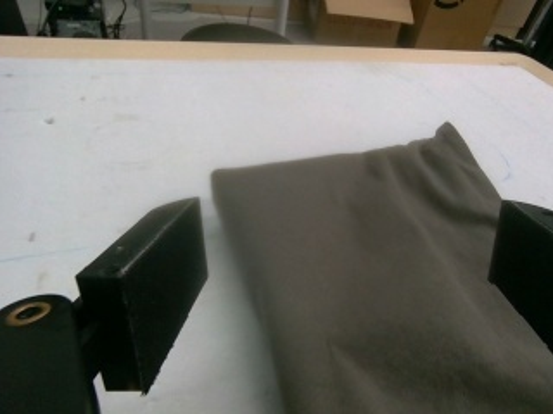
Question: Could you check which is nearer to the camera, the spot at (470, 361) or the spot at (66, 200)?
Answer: The spot at (470, 361)

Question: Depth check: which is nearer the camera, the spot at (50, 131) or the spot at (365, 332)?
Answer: The spot at (365, 332)

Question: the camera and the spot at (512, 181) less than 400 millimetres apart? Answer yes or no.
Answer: Yes

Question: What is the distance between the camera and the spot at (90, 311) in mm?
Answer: 69 millimetres

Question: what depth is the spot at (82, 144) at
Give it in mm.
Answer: 241 millimetres

